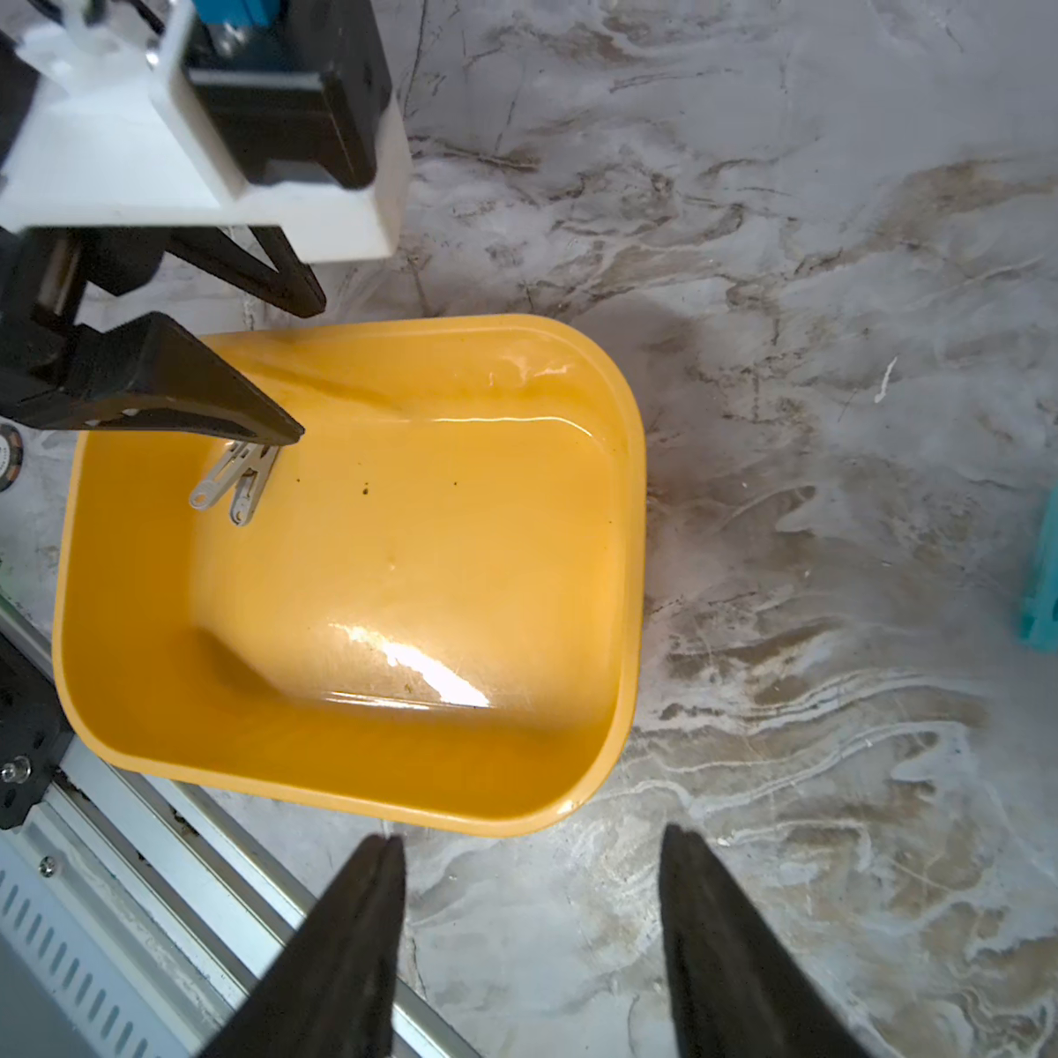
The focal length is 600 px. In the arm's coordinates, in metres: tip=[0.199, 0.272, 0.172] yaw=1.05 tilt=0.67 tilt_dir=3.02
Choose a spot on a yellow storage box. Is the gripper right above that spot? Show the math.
Yellow storage box: pixel (340, 587)
Spot straight below the gripper: (626, 749)
Offset right in the picture ≈ -0.145 m
Offset up in the picture ≈ 0.049 m
Picture right, in the arm's axes = (cos(yaw), sin(yaw)) = (cos(1.05), sin(1.05)) = (0.498, 0.867)
Picture up, in the arm's axes = (-sin(yaw), cos(yaw)) = (-0.867, 0.498)
Move = offset right × picture right + offset up × picture up = -0.145 × (0.498, 0.867) + 0.049 × (-0.867, 0.498) = (-0.115, -0.101) m
Target = tip + move = (0.199, 0.272) + (-0.115, -0.101) = (0.084, 0.171) m
Distance to move = √((-0.115)² + (-0.101)²) = 0.153 m
Lined up (within 0.02 m)? 0.153 ≥ 0.02, so no
